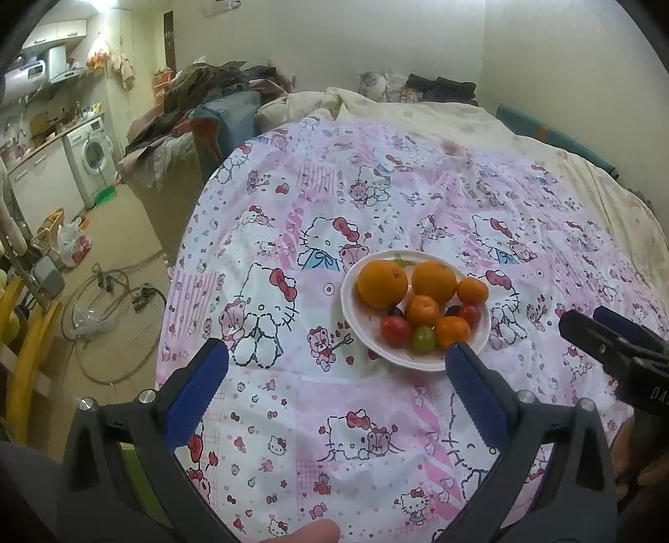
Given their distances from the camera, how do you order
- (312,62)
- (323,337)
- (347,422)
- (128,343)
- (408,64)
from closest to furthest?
(347,422)
(323,337)
(128,343)
(312,62)
(408,64)

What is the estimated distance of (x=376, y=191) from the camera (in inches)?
20.04

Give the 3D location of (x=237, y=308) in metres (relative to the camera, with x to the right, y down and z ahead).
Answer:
(-0.115, 0.046, 0.283)

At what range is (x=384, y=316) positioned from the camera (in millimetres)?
315

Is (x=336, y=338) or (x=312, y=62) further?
(x=312, y=62)

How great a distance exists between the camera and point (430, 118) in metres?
1.074

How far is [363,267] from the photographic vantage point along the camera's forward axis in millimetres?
320

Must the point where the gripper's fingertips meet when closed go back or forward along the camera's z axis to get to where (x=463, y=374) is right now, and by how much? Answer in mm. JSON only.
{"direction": "back", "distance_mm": 46}

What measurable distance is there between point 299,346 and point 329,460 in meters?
0.125

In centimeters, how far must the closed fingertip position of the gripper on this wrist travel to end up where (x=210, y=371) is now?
6.6

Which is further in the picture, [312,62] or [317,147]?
[312,62]

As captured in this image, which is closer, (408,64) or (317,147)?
(317,147)

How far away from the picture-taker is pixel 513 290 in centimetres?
33.0

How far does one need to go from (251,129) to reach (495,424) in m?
0.781

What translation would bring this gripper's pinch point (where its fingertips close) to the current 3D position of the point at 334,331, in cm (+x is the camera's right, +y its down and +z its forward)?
(-0.1, 3.8, 15.8)

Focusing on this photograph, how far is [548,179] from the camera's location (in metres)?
0.635

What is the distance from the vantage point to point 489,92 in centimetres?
119.7

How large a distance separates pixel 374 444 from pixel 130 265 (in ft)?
4.578

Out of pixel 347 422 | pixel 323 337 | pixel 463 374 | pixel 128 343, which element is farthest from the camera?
pixel 128 343

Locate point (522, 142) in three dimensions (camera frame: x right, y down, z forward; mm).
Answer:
(872, -587, 860)

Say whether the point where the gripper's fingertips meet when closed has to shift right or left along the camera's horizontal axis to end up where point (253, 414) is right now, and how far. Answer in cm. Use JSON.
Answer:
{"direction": "left", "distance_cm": 7.6}

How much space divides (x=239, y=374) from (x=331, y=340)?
0.108 metres

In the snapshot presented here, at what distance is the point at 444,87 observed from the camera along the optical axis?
3.956ft

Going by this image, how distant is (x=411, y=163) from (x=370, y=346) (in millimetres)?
552

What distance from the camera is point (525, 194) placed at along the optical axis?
1.844 ft

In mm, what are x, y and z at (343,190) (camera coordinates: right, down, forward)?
(16, -165, 528)

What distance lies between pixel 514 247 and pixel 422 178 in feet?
0.888
